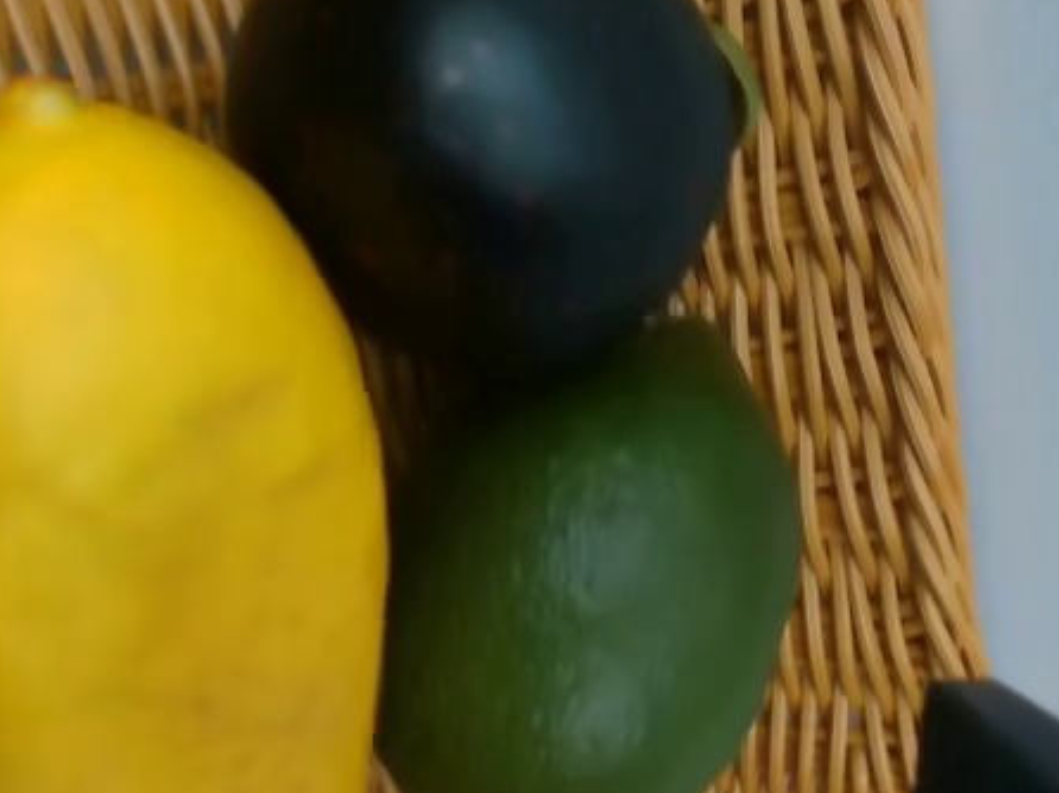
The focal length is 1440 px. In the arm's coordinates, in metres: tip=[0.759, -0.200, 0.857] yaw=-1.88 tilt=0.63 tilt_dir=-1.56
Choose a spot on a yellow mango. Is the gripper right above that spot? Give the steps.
Yellow mango: pixel (100, 535)
Spot straight below the gripper: (236, 653)
Offset right in the picture ≈ -0.014 m
Offset up in the picture ≈ 0.014 m
Picture right, in the arm's axes = (cos(yaw), sin(yaw)) = (cos(-1.88), sin(-1.88)) = (-0.304, -0.953)
Picture up, in the arm's axes = (-sin(yaw), cos(yaw)) = (0.953, -0.304)
Move = offset right · picture right + offset up · picture up = -0.014 · (-0.304, -0.953) + 0.014 · (0.953, -0.304) = (0.018, 0.009) m
Target = tip + move = (0.759, -0.200) + (0.018, 0.009) = (0.777, -0.191) m
Distance to move = √(0.018² + 0.009²) = 0.02012 m
Lined up (within 0.02 m)? 0.02012 ≥ 0.02, so no
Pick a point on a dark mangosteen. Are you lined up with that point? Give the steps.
Dark mangosteen: pixel (480, 84)
Spot straight below the gripper: (236, 653)
Offset right in the picture ≈ 0.029 m
Offset up in the picture ≈ 0.055 m
Picture right, in the arm's axes = (cos(yaw), sin(yaw)) = (cos(-1.88), sin(-1.88)) = (-0.304, -0.953)
Picture up, in the arm's axes = (-sin(yaw), cos(yaw)) = (0.953, -0.304)
Move = offset right · picture right + offset up · picture up = 0.029 · (-0.304, -0.953) + 0.055 · (0.953, -0.304) = (0.044, -0.044) m
Target = tip + move = (0.759, -0.200) + (0.044, -0.044) = (0.803, -0.244) m
Distance to move = √(0.044² + (-0.044)²) = 0.062 m
Lined up (within 0.02 m)? 0.062 ≥ 0.02, so no
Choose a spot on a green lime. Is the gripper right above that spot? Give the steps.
Green lime: pixel (592, 582)
Spot straight below the gripper: (236, 653)
Offset right in the picture ≈ 0.053 m
Offset up in the picture ≈ -0.004 m
Picture right, in the arm's axes = (cos(yaw), sin(yaw)) = (cos(-1.88), sin(-1.88)) = (-0.304, -0.953)
Picture up, in the arm's axes = (-sin(yaw), cos(yaw)) = (0.953, -0.304)
Move = offset right · picture right + offset up · picture up = 0.053 · (-0.304, -0.953) + (-0.004) · (0.953, -0.304) = (-0.020, -0.049) m
Target = tip + move = (0.759, -0.200) + (-0.020, -0.049) = (0.739, -0.249) m
Distance to move = √((-0.020)² + (-0.049)²) = 0.053 m
Lined up (within 0.02 m)? 0.053 ≥ 0.02, so no
